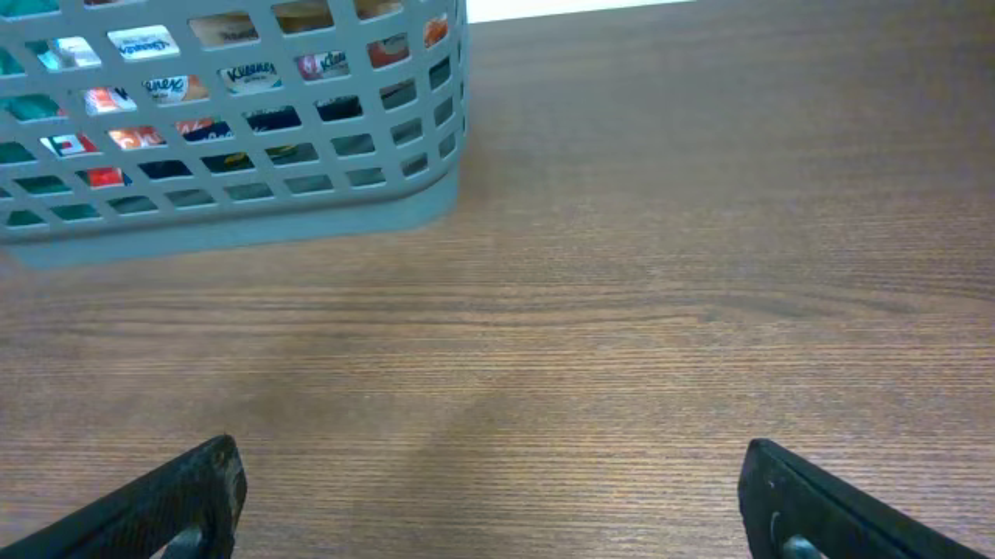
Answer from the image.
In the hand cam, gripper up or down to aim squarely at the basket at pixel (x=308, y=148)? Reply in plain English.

It's up.

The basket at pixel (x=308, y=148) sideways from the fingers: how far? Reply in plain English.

10.2cm left, roughly.

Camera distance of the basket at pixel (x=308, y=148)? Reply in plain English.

It's roughly 27.4cm from the lens.

